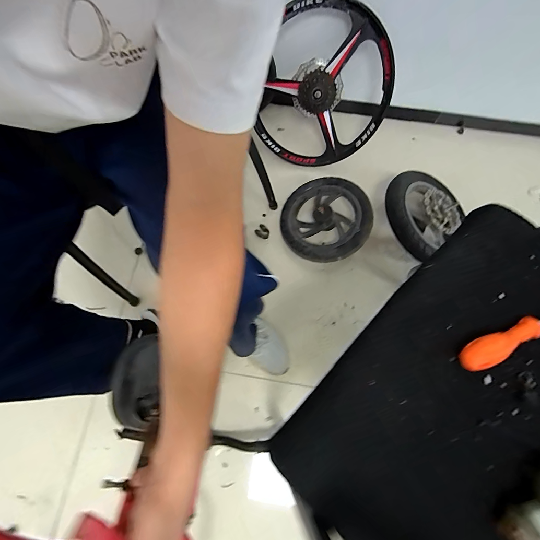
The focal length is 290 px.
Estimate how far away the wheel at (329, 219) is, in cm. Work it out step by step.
Endpoints: (279, 219), (373, 219)
Physical size ≈ 27.2 cm
Apparent size = 373 - 279 = 94 px
Distance from the camera = focal length · physical size / apparent size = 290 · 27.2 / 94 = 83.9 cm
